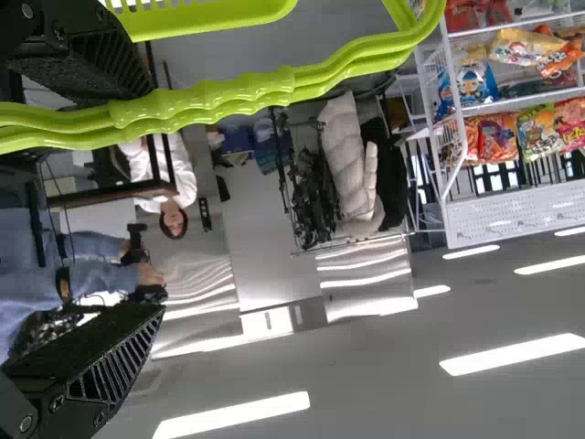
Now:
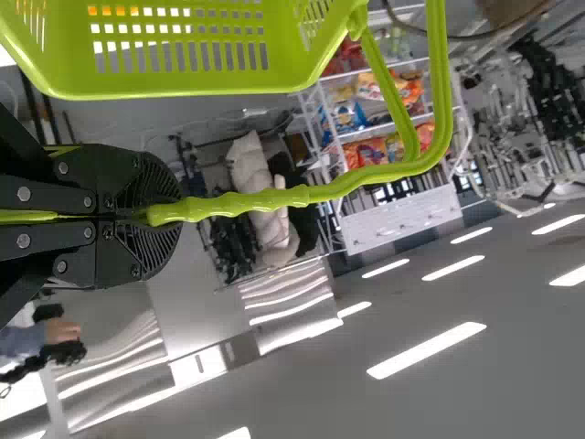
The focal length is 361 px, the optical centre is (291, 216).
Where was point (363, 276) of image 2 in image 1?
[444, 257]
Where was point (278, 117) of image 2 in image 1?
[378, 77]
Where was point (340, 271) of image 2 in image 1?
[419, 247]
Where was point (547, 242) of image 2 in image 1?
out of view
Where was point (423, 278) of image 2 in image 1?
[516, 270]
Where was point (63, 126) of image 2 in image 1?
[162, 76]
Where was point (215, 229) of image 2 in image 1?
[298, 192]
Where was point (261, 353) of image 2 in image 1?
[329, 320]
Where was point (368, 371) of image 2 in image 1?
[441, 364]
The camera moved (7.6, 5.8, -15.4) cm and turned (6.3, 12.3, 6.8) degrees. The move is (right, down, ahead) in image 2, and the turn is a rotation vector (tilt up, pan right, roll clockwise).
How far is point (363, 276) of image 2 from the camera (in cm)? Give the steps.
Same point in image 1: (444, 257)
Lens distortion: small
With the camera's turn undone = (444, 257) rotated by (-6.3, -12.3, -6.8) degrees = (366, 281)
Shift in y = 281 − 276 = 5 px, too small to triangulate
Depth by eye ≈ 826.9 cm
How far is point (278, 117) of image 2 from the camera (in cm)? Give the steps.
Same point in image 1: (378, 77)
Lens distortion: small
With the camera's turn undone = (378, 77) rotated by (-6.3, -12.3, -6.8) degrees = (284, 119)
Shift in x = 284 − 278 = 6 px, too small to triangulate
Depth by eye ≈ 379.0 cm
